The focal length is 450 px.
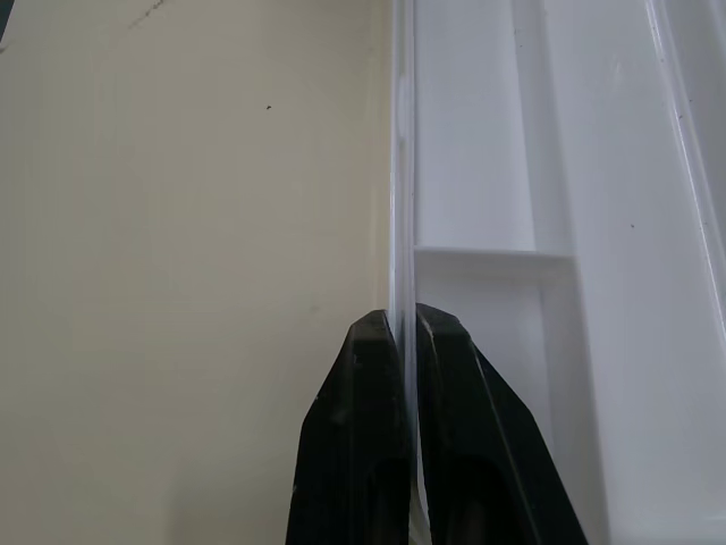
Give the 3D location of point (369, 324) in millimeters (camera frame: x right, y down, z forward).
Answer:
(2, 9, 82)

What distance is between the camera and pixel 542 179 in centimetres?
11.8

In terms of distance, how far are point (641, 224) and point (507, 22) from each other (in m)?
0.070

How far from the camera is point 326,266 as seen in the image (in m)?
0.109

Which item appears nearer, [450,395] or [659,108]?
[450,395]

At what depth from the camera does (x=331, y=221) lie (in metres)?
0.112

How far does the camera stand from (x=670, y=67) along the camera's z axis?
0.128 metres

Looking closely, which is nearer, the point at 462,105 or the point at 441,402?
the point at 441,402

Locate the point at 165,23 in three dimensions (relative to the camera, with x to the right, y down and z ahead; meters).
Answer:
(-0.061, -0.080, 0.142)

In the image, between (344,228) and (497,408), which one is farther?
(344,228)

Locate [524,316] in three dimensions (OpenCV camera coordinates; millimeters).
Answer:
(41, 11, 108)

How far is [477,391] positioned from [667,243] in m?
0.082

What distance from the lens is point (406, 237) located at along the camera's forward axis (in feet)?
0.351

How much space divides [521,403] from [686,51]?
4.87 inches

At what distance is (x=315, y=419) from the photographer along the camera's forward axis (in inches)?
2.62

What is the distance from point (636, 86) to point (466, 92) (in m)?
0.050

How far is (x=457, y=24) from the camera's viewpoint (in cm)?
12.9

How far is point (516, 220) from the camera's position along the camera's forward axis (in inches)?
4.52

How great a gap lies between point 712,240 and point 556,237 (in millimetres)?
41

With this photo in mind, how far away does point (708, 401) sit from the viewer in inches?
4.07
